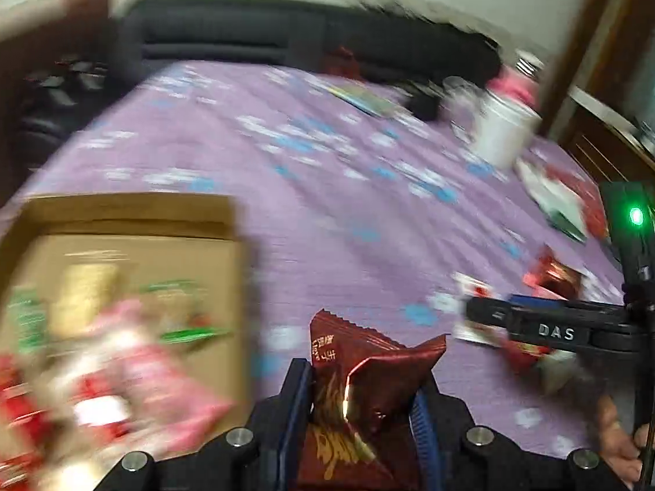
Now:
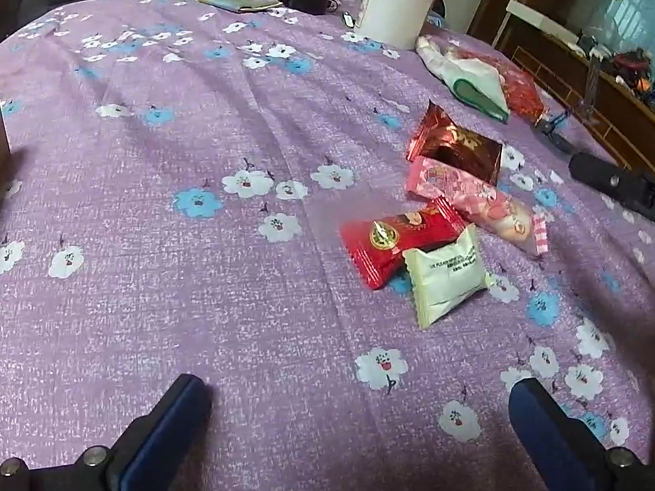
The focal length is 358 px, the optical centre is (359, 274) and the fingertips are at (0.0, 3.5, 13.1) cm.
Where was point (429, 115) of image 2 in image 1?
[544, 256]
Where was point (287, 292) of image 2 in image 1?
[471, 377]
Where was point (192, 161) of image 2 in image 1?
[405, 280]
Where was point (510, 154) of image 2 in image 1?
[587, 276]
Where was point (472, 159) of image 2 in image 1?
[569, 289]
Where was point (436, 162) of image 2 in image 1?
[549, 292]
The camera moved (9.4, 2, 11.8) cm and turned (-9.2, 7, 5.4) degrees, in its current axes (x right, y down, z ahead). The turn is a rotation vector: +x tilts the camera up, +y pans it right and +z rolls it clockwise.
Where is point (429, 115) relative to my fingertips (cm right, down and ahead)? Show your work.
Match in image 1: (544, 256)
Lens distortion: too large to triangulate
Estimated depth ≈ 22.9 cm
Right of the camera ≈ 4.9 cm
Down from the camera ≈ -11.1 cm
Offset = (right, down, depth) - fingertips = (4.9, -11.1, 22.9) - (0.0, 3.5, 13.1) = (4.9, -14.6, 9.8) cm
Between the fingers? no
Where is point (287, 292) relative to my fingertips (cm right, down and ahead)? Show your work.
Match in image 1: (471, 377)
Lens distortion: too large to triangulate
Estimated depth ≈ 14.7 cm
Right of the camera = (x - centre x) × depth / focal length = (287 - 359) × 14.7 / 358 = -3.0 cm
Down from the camera = (y - centre y) × depth / focal length = (292 - 274) × 14.7 / 358 = 0.7 cm
Offset = (right, down, depth) - fingertips = (-3.0, 0.7, 14.7) - (0.0, 3.5, 13.1) = (-3.0, -2.8, 1.6) cm
Between the fingers? no
